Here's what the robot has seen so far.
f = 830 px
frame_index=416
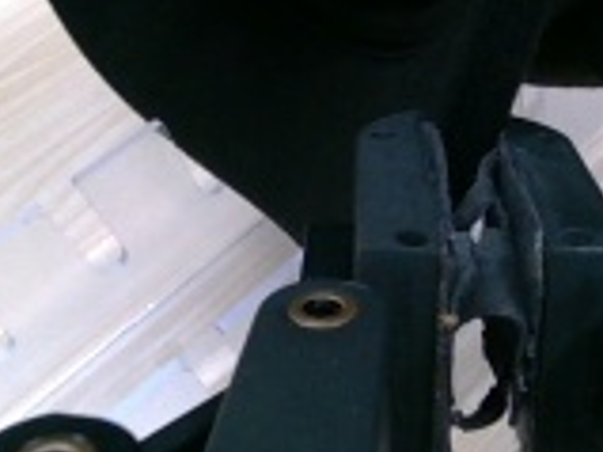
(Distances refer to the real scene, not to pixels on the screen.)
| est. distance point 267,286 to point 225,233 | 1 inch |
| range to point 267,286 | 11 inches |
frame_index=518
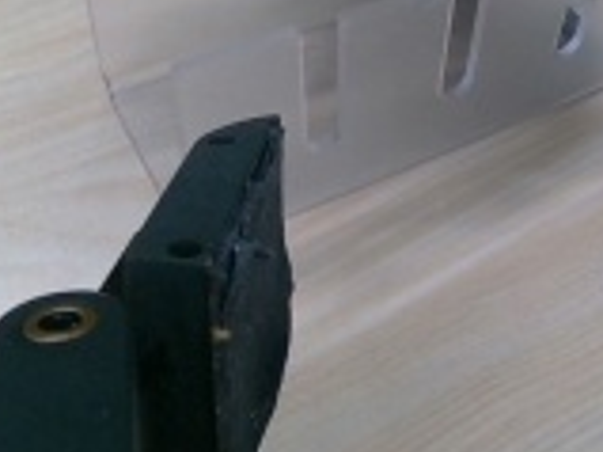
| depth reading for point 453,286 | 8 inches |
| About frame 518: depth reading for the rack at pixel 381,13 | 7 inches |
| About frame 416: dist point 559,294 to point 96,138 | 11 inches |
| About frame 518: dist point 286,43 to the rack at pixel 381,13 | 1 inch |
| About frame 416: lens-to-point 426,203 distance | 3 inches |
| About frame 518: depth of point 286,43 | 6 inches |
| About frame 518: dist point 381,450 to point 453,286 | 2 inches |
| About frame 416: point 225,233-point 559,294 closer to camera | point 559,294 |
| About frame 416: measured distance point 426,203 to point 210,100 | 5 inches |
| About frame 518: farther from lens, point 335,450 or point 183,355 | point 335,450 |
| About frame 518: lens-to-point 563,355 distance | 8 inches |
